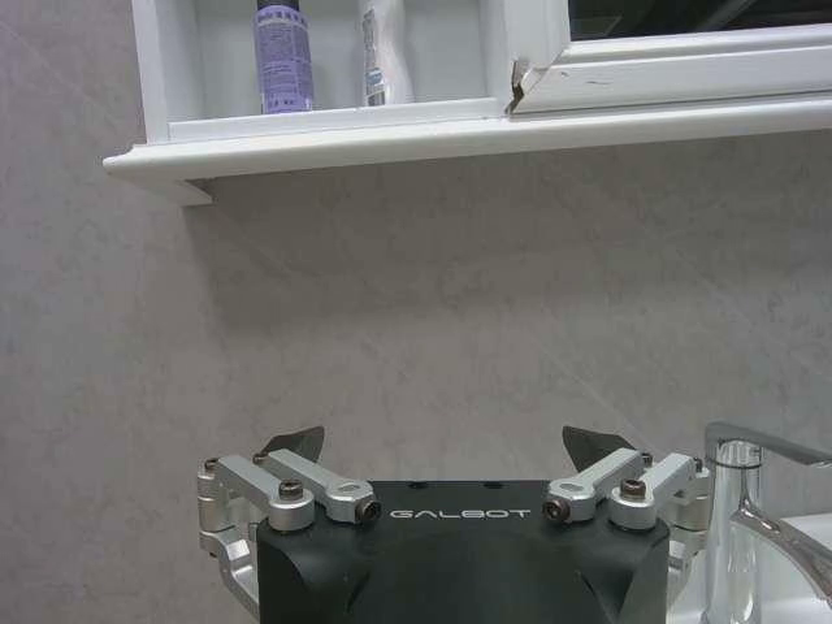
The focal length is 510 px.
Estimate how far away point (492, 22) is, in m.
0.437
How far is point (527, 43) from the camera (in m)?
0.381
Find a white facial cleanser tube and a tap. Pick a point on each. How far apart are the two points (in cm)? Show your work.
White facial cleanser tube: at (388, 85), depth ≈ 43.9 cm
Tap: at (741, 523), depth ≈ 41.7 cm
Offset across the image ≈ 47.2 cm
Depth offset = 43.9 - 41.7 = 2.2 cm
Total distance = √(offset across the image² + depth offset²) = √(47.2² + 2.2²) = 47.3 cm
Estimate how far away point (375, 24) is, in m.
0.438
